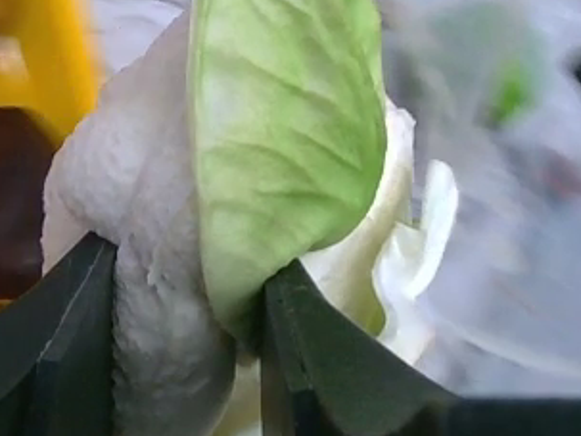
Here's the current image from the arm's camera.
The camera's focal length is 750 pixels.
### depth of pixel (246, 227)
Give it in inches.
About 4.6in.

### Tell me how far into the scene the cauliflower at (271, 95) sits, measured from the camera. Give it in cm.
About 11.6cm.

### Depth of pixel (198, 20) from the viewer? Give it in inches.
About 4.3in.

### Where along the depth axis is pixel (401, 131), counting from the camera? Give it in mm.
About 158mm.

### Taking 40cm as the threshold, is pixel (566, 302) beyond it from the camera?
Yes.

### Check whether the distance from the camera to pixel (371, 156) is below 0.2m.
Yes.

